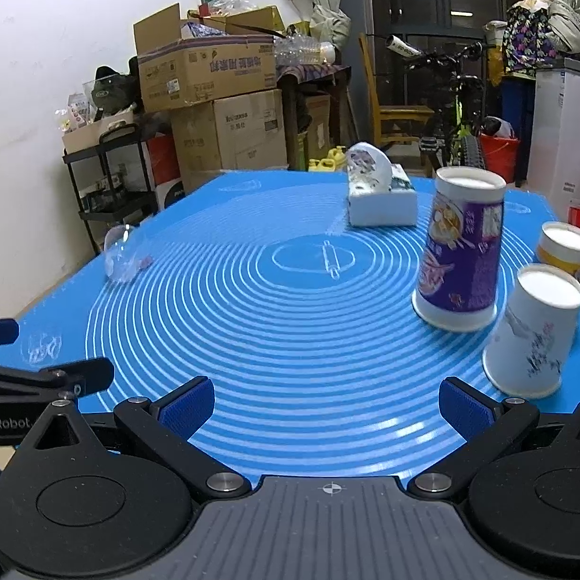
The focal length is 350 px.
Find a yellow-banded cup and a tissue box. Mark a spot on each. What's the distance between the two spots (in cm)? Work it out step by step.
Yellow-banded cup: at (564, 255), depth ~ 23.6 cm
Tissue box: at (380, 193), depth ~ 42.8 cm
Difference across the image ~ 15.8 cm
Depth difference = 42.8 - 23.6 = 19.2 cm
Total distance = sqrt(difference across the image**2 + depth difference**2) = sqrt(15.8**2 + 19.2**2) = 24.9 cm
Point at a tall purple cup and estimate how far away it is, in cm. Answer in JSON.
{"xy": [462, 250], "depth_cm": 25.1}
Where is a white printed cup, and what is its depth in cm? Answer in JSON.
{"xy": [536, 329], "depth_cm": 19.7}
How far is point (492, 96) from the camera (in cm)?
202.1
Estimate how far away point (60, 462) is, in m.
0.048
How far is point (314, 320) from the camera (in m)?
0.307
